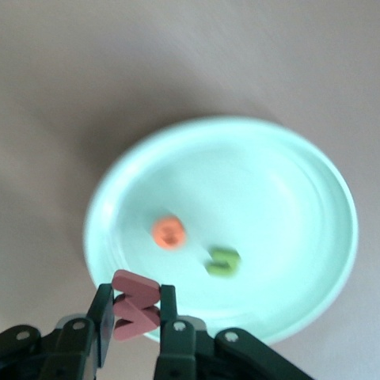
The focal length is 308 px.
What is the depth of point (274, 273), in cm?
25.9
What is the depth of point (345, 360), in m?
0.30
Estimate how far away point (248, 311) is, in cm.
26.8
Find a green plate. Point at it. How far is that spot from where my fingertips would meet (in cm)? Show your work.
Where the fingertips would meet: at (138, 302), depth ≈ 16.4 cm
Green plate: at (220, 230), depth ≈ 24.7 cm
Ahead = object depth - fingertip depth = 24.7 - 16.4 = 8.3 cm
Right of the fingertips ≈ 6.0 cm
Down from the fingertips ≈ -2.9 cm
Straight-line distance = sqrt(ahead^2 + right^2 + down^2) = sqrt(8.3^2 + 6.0^2 + (-2.9)^2) = 10.6 cm
